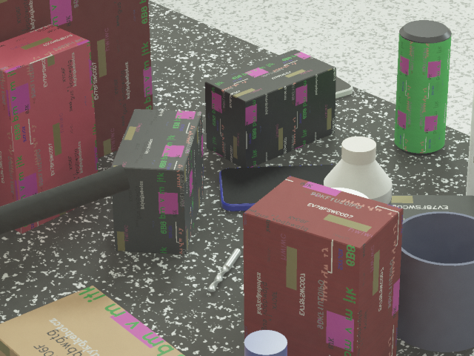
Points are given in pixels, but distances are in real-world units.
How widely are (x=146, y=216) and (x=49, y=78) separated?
15.7 cm

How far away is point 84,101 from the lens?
1410 mm

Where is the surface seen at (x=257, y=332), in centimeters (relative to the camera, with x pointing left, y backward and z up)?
(-1.4, -103.7, -10.9)

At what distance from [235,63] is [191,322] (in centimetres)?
54.5

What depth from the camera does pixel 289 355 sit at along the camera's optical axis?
1.15 m

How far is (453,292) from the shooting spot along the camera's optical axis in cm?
120.4

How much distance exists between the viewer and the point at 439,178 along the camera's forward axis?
1.50 metres

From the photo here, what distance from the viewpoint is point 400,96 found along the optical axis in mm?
1519

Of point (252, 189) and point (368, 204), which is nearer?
point (368, 204)

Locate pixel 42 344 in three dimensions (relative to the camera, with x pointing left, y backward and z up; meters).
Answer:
(0.150, -1.137, -0.128)

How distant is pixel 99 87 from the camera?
1.51m

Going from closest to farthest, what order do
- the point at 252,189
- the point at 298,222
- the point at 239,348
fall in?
the point at 298,222 < the point at 239,348 < the point at 252,189

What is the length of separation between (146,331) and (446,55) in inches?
19.96

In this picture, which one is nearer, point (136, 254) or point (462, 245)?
point (462, 245)

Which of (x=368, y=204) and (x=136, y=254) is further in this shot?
(x=136, y=254)

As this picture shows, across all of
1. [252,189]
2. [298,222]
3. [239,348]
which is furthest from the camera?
[252,189]

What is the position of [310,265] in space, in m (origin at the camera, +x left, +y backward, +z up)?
(-0.055, -1.099, -0.065)

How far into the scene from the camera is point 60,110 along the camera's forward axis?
1391 millimetres

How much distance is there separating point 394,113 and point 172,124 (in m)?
0.32

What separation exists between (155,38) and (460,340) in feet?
2.38

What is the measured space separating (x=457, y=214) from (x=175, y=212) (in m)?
0.26

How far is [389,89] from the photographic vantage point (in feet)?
11.57

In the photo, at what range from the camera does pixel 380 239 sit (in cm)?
109.4
